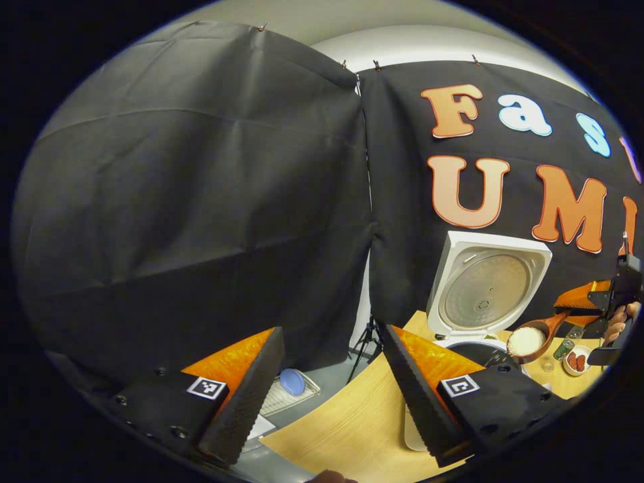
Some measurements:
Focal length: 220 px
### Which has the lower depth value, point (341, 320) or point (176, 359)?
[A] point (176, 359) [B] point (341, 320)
A

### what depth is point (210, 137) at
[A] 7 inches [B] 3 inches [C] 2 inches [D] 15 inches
D

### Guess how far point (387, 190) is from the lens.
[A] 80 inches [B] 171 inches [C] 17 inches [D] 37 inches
D

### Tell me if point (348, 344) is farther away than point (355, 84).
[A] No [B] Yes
B

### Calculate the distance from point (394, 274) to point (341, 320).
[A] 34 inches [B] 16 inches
B

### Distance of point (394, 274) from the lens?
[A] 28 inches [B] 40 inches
B

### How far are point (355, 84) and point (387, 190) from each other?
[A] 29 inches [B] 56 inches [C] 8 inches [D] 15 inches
A

